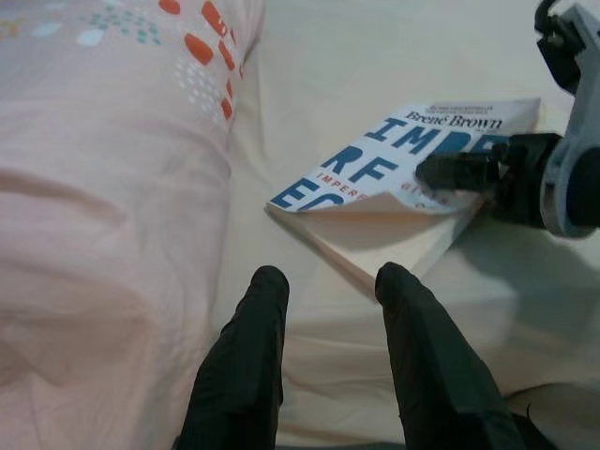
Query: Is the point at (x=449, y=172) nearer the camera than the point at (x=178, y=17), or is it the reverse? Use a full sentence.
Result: Between the point at (x=449, y=172) and the point at (x=178, y=17), the lens is nearest to the point at (x=449, y=172).
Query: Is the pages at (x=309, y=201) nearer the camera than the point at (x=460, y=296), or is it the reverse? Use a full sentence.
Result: Between the pages at (x=309, y=201) and the point at (x=460, y=296), the lens is nearest to the point at (x=460, y=296).
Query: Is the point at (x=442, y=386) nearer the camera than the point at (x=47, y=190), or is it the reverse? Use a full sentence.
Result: Between the point at (x=442, y=386) and the point at (x=47, y=190), the lens is nearest to the point at (x=442, y=386).
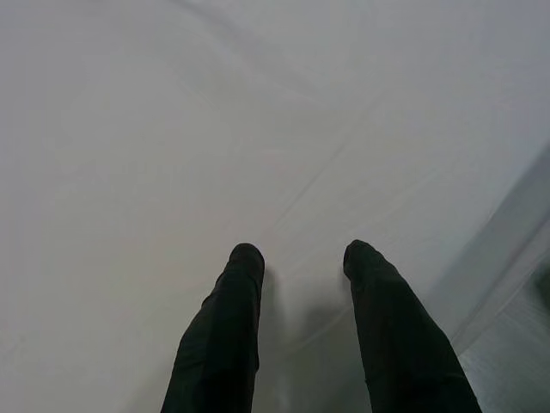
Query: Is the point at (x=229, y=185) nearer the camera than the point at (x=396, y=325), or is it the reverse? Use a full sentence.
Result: Between the point at (x=229, y=185) and the point at (x=396, y=325), the lens is nearest to the point at (x=396, y=325).
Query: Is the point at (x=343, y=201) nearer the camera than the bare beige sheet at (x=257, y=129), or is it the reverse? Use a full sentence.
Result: Between the point at (x=343, y=201) and the bare beige sheet at (x=257, y=129), the lens is nearest to the point at (x=343, y=201).
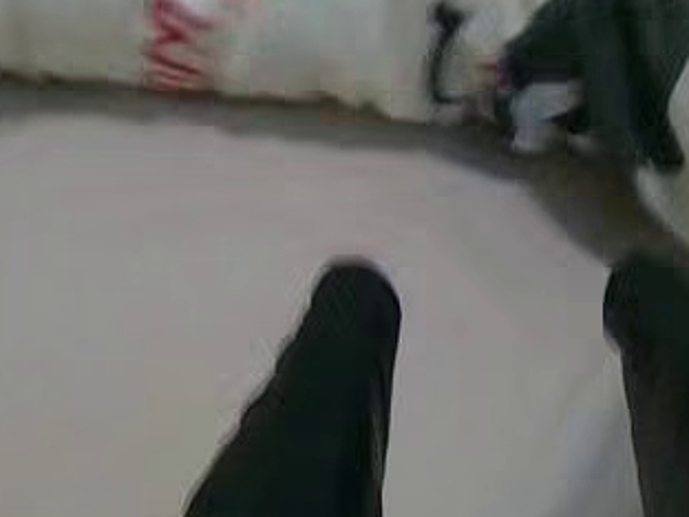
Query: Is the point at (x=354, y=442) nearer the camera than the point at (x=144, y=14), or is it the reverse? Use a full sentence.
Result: Between the point at (x=354, y=442) and the point at (x=144, y=14), the lens is nearest to the point at (x=354, y=442).
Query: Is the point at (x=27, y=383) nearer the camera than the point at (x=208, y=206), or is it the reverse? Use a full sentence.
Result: Between the point at (x=27, y=383) and the point at (x=208, y=206), the lens is nearest to the point at (x=27, y=383).
